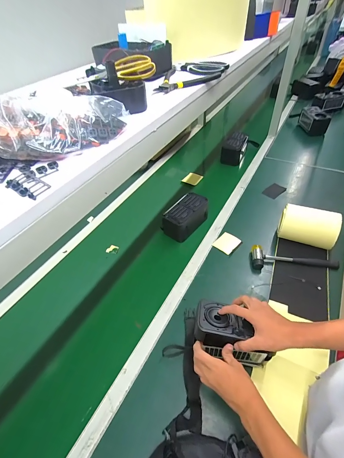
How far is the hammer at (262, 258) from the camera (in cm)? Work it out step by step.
Opposite edges: (250, 251), (338, 269)
Physical span parallel to the image plane ≈ 27.8 cm
Span in pixels = sqrt((338 - 250)^2 + (269 - 251)^2) = 90 px
Focal length ≈ 230 px
Distance = focal length * physical span / span in pixels = 230 * 27.8 / 90 = 71.0 cm
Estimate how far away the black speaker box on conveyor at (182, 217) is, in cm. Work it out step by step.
Opposite edges: (166, 235), (204, 197)
Physical span parallel to the image plane ≈ 19.8 cm
Span in pixels = sqrt((204 - 166)^2 + (235 - 197)^2) = 54 px
Distance = focal length * physical span / span in pixels = 230 * 19.8 / 54 = 84.3 cm
